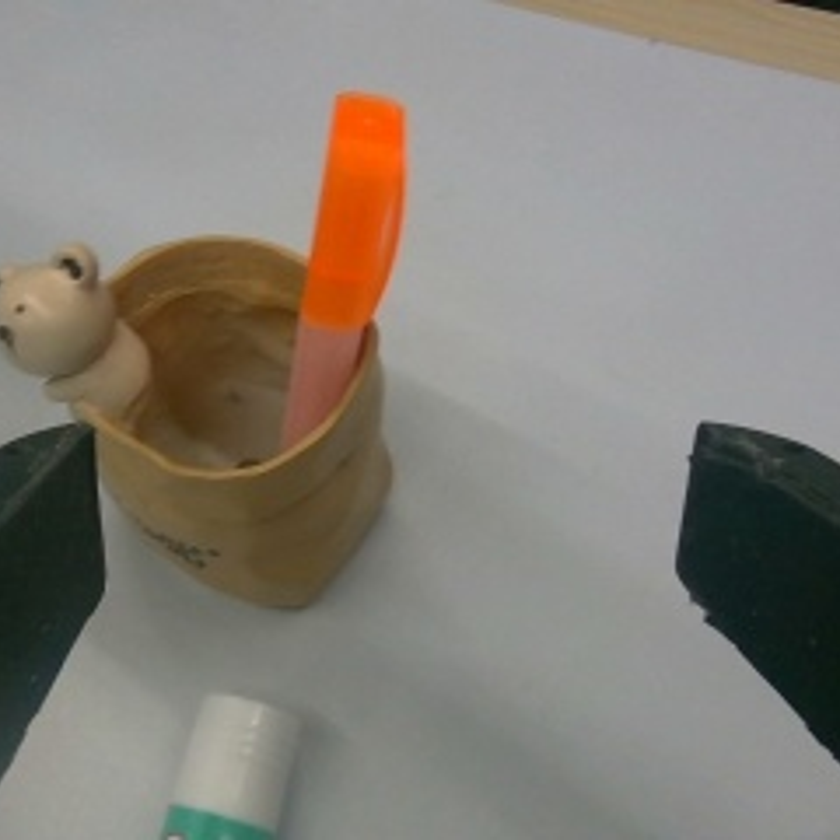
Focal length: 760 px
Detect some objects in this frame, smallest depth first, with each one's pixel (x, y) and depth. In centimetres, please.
- orange highlighter: [358, 222], 14.1 cm
- white and green tube: [239, 754], 17.4 cm

